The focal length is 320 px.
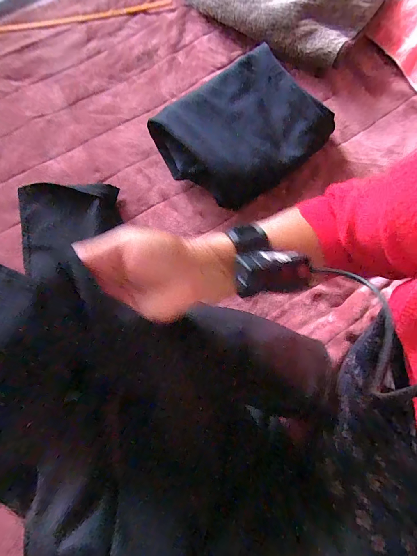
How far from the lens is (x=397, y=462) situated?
0.350 metres

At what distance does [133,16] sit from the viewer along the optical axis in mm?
743

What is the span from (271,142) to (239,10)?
315mm

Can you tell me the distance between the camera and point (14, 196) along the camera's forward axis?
2.020 ft

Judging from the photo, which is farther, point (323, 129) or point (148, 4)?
point (148, 4)

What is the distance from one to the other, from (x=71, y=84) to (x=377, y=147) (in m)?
0.658

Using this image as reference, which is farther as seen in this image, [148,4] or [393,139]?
[148,4]

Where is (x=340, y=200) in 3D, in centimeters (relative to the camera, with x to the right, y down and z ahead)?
(13.0, -7.6, 31.4)

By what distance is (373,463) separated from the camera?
362 mm

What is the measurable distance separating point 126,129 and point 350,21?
0.505m

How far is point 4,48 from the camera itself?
2.353 feet

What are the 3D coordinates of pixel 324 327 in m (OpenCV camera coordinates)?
(0.191, 0.082, 0.530)

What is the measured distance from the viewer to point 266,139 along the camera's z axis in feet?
1.913

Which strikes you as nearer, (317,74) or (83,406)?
(83,406)

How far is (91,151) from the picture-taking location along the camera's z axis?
64.9 centimetres

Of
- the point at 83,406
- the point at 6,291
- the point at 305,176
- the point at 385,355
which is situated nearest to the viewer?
the point at 385,355

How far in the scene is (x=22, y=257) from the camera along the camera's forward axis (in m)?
0.575

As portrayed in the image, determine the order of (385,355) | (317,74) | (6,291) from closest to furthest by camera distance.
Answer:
(385,355), (6,291), (317,74)

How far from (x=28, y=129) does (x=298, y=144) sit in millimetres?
544

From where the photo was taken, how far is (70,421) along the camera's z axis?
1.503 feet

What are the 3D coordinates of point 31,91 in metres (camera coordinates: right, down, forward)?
(-0.382, -0.403, 0.692)

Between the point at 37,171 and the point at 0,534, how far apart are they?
0.602 meters

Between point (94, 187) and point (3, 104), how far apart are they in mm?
305
